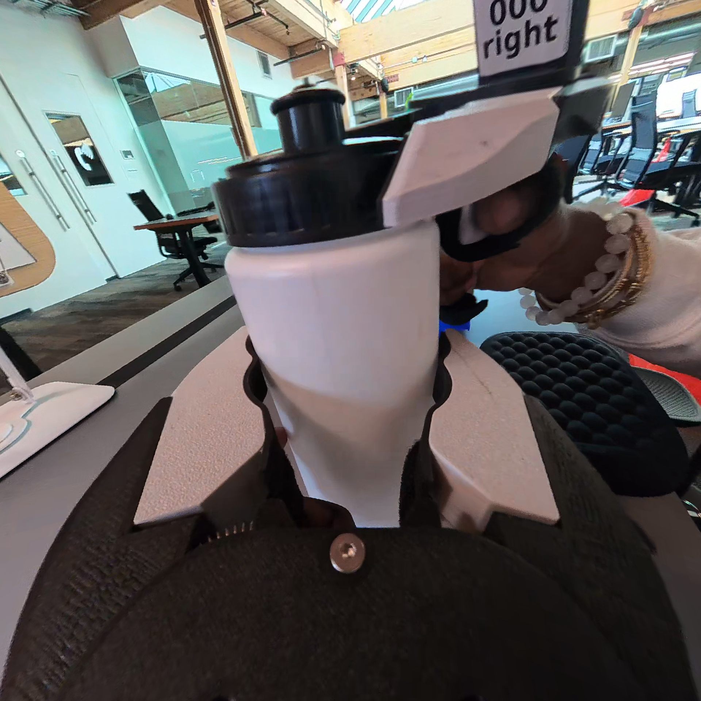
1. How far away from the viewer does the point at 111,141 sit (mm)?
Maybe 4208 millimeters.
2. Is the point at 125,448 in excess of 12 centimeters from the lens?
no
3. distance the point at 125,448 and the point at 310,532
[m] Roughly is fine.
Roughly 0.05 meters.
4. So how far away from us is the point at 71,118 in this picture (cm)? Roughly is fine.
That's 377 centimeters.
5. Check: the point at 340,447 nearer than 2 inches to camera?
no
